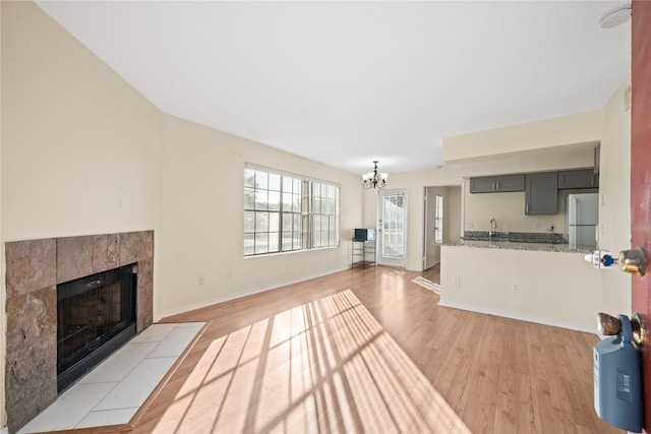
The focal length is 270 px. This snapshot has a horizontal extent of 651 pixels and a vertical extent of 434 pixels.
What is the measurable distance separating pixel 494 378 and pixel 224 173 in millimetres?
3937

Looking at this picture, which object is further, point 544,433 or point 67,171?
point 67,171

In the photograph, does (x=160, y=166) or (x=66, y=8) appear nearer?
(x=66, y=8)

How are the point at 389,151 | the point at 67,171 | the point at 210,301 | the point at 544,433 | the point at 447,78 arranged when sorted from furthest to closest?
the point at 389,151 → the point at 210,301 → the point at 447,78 → the point at 67,171 → the point at 544,433

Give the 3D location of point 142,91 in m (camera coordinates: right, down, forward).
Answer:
(-1.89, -1.29, 2.83)

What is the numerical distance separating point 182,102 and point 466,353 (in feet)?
12.9

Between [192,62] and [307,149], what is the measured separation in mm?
2762

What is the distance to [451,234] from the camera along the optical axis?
7879mm

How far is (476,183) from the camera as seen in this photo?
5047 millimetres

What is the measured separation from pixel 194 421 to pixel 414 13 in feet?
9.56

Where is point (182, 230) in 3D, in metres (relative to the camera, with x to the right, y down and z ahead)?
(-1.86, 0.17, 3.57)

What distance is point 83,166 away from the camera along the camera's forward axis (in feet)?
7.09

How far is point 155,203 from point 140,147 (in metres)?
0.66

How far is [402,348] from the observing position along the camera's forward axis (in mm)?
2711

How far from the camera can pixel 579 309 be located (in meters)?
3.27

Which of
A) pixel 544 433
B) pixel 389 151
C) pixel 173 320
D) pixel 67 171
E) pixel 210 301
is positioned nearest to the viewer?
pixel 544 433

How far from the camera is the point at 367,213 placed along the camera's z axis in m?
7.56

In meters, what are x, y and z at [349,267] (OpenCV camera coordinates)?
(0.62, 1.31, 7.04)

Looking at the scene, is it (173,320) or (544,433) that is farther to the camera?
(173,320)

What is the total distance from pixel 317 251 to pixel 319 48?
14.6 ft

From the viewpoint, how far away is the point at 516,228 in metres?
5.06

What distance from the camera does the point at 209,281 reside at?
3873mm

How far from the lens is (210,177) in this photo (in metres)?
3.87
